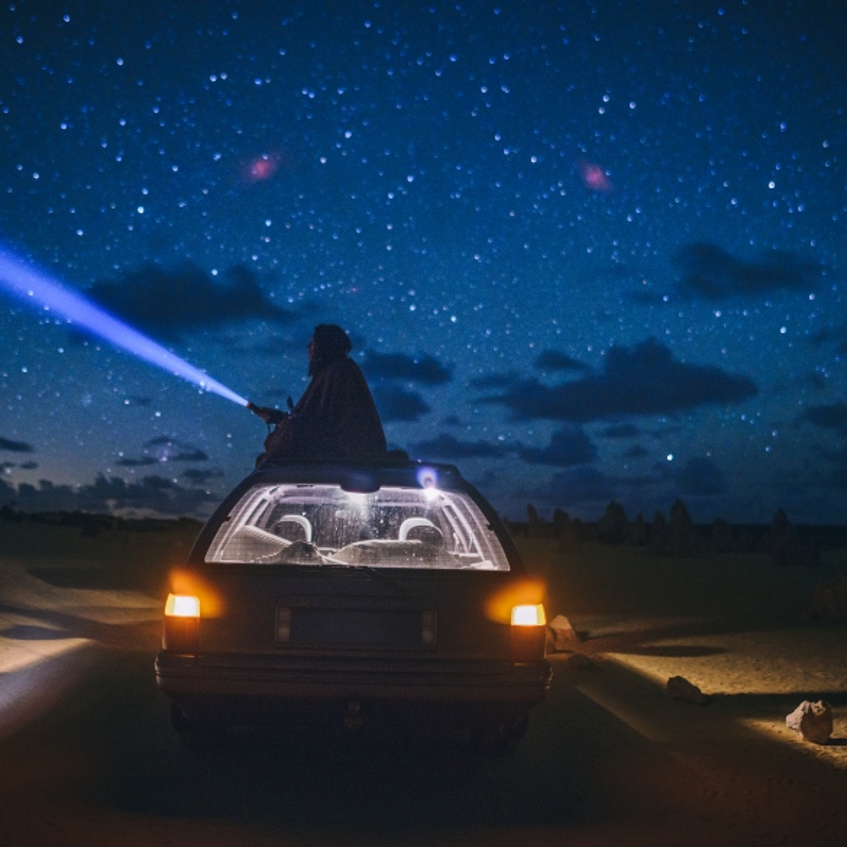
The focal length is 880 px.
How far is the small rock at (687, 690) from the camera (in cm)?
742.6
